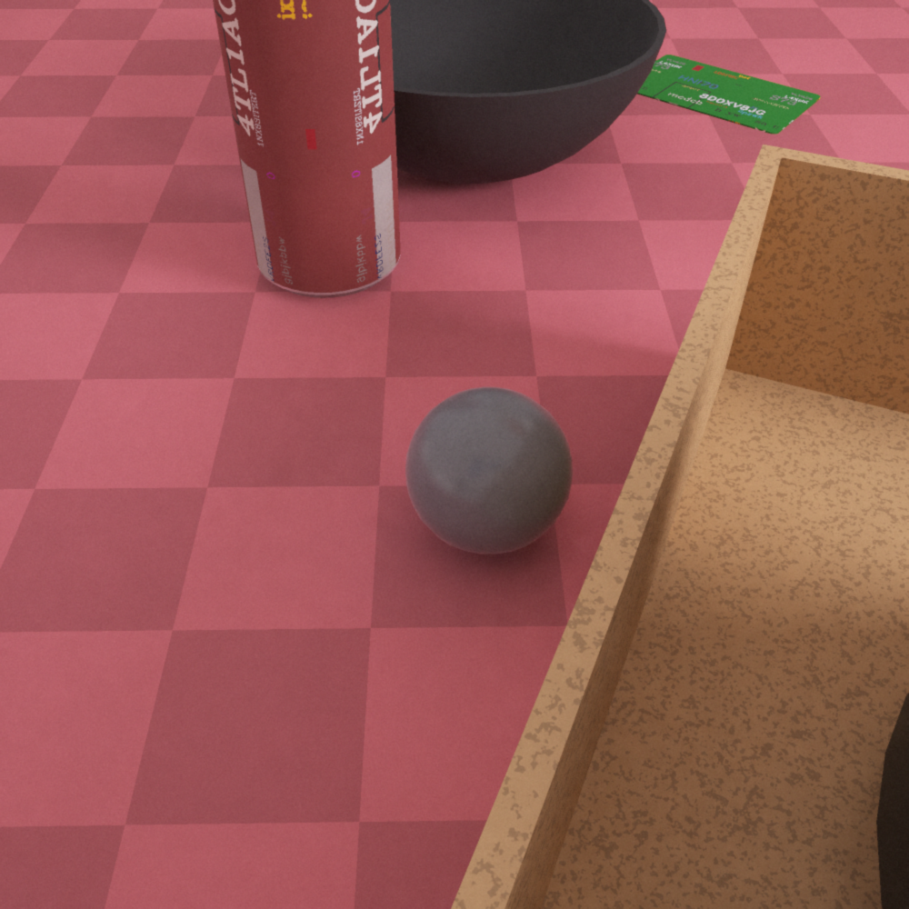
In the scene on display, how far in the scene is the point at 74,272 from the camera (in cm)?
34.1

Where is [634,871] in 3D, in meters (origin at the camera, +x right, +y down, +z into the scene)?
(0.036, 0.082, 0.183)

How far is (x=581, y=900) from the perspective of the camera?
179 millimetres

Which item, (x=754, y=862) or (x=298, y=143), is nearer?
(x=754, y=862)

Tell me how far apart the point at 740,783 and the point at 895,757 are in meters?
0.037

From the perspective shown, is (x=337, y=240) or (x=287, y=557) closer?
(x=287, y=557)

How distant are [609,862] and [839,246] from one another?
0.174 metres

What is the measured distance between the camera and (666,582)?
235 millimetres

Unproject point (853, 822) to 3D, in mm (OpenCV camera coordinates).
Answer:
(82, 76, 190)

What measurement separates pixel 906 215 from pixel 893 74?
11.33 inches

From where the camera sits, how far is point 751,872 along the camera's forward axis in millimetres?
183

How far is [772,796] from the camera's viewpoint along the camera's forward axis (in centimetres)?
19.4

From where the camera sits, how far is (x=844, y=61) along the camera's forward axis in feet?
1.599

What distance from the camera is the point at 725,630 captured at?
22.4 centimetres

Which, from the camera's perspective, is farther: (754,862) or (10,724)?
(10,724)

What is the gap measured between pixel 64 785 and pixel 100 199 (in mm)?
260

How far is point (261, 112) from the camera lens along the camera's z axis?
11.07 inches

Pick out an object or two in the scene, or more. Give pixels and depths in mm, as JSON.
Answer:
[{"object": "ball", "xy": [488, 470], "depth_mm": 216}]
